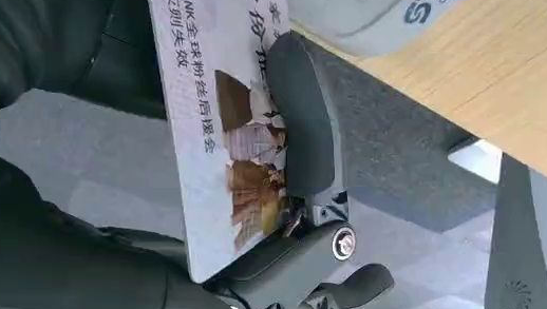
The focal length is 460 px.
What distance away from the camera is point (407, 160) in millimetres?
1610

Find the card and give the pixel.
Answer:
(214,79)

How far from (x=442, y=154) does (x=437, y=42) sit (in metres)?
1.480

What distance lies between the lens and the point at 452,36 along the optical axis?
18.2 cm

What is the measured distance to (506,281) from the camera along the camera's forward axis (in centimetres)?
117.6

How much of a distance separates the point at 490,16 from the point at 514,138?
8.7 centimetres

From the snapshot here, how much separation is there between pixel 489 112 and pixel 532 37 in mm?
46

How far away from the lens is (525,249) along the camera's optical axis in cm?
116.6

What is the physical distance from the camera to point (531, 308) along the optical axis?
1.088 metres

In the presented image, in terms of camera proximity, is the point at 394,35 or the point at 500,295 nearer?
the point at 394,35

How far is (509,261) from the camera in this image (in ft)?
3.912

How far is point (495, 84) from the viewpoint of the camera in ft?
0.663

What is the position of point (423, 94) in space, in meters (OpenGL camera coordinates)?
(0.071, 0.028, -0.210)

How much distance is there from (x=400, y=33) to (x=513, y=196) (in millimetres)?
1301

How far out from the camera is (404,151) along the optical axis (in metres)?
1.563

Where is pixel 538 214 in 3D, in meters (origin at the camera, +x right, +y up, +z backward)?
(0.730, -0.166, -1.195)
